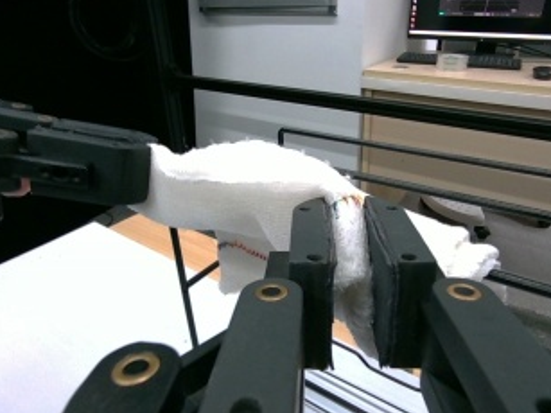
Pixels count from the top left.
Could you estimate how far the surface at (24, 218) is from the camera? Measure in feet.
Approx. 5.4 feet.
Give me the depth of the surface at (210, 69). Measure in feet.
Approx. 5.7 feet.
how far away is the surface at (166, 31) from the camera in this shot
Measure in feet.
Approx. 4.8 feet.
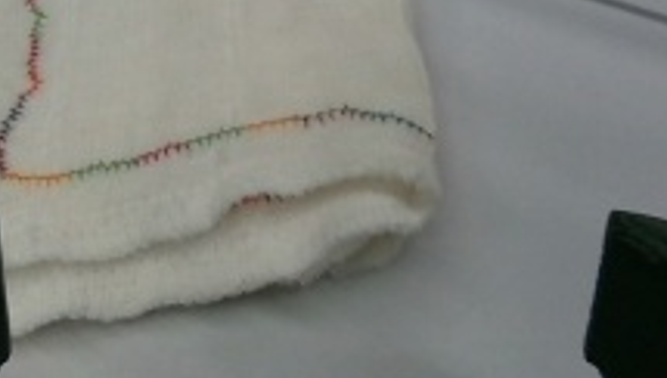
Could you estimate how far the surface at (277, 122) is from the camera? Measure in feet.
Approx. 0.5 feet.
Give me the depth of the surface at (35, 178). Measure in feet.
Approx. 0.5 feet.
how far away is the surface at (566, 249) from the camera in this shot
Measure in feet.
Approx. 0.5 feet.
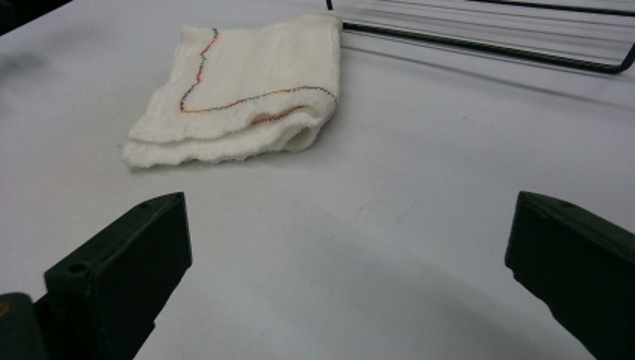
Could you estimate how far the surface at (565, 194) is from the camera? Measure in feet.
Approx. 0.5 feet.
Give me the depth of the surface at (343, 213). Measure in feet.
Approx. 0.5 feet.
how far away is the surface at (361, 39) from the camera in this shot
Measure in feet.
Approx. 0.8 feet.
